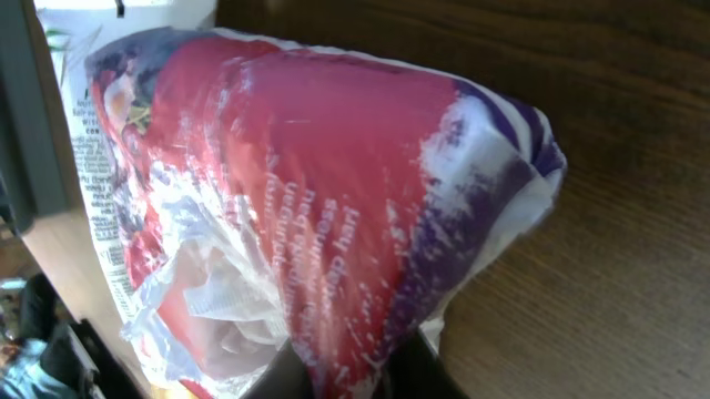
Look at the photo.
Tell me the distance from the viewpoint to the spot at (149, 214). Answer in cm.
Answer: 10.6 cm
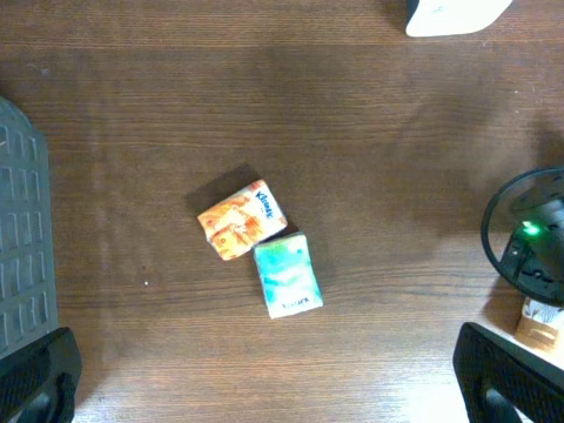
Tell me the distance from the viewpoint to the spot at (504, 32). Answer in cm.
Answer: 41.0 cm
